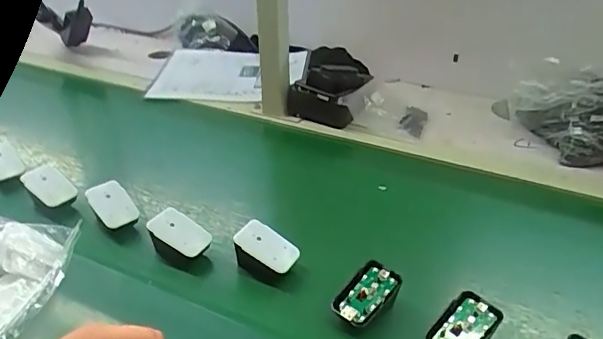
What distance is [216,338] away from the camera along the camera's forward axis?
0.498 meters

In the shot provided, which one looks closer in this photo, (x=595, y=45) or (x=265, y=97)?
(x=595, y=45)

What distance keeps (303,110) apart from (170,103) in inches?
11.02

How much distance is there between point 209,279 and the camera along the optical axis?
1.753ft

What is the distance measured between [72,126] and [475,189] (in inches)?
30.69

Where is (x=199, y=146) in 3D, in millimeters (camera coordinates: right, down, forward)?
(-187, -42, 899)

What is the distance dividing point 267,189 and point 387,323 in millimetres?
425

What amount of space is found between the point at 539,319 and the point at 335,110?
0.424m

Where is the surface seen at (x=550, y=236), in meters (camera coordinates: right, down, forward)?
(0.335, 0.090, 0.660)

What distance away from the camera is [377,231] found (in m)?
0.770

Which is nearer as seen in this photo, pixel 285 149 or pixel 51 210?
pixel 51 210

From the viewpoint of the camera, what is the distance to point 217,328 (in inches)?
19.68

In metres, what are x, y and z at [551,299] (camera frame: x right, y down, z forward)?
(0.356, 0.184, 0.697)

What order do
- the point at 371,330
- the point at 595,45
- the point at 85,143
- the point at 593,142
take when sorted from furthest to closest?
1. the point at 85,143
2. the point at 593,142
3. the point at 595,45
4. the point at 371,330

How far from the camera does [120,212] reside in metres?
0.559

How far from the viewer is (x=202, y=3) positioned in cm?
104.0

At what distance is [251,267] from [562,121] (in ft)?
1.544

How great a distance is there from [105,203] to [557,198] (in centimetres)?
57.3

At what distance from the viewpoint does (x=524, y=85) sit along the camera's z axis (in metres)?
0.718

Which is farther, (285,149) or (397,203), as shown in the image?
(285,149)

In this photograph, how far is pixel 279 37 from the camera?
0.724 meters

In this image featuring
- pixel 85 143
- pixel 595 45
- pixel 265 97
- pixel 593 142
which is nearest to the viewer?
pixel 595 45

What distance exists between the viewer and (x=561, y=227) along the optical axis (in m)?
0.650
